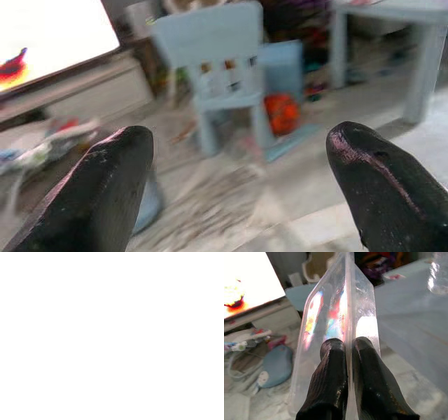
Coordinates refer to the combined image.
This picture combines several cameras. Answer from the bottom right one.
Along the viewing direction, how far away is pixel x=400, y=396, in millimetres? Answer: Somewhere near 62 mm.
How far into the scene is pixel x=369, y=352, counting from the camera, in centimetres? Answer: Its depth is about 7.3 cm.
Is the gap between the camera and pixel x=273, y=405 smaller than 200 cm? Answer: yes
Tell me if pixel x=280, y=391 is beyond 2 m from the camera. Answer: no
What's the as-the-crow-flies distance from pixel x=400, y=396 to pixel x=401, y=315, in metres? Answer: Just about 0.229 m.
